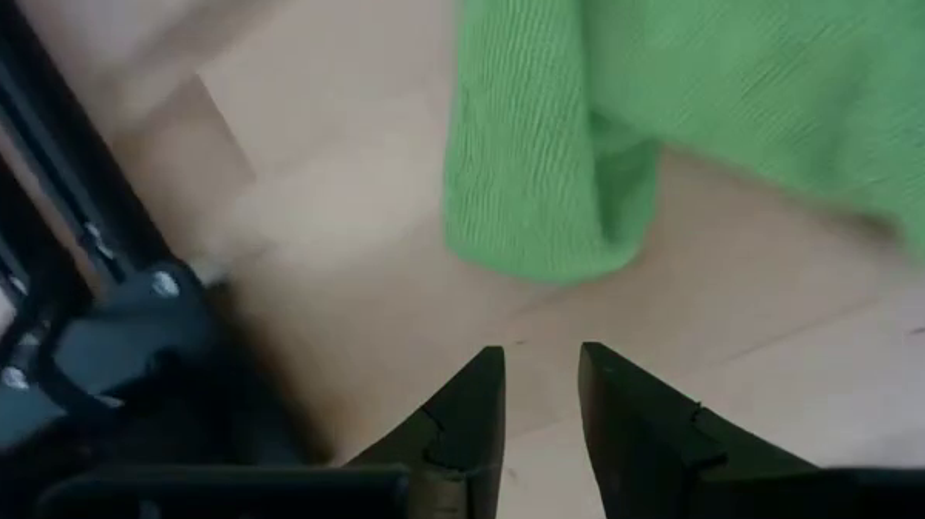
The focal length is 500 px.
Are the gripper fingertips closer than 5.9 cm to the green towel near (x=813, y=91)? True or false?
False
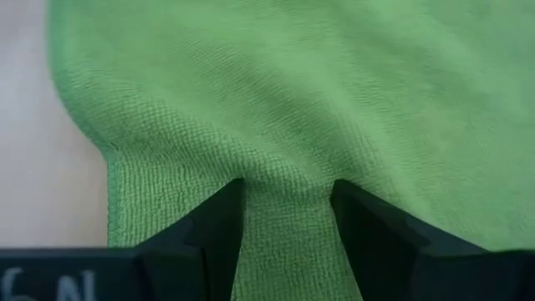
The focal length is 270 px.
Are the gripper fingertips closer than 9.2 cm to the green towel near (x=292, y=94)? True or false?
True
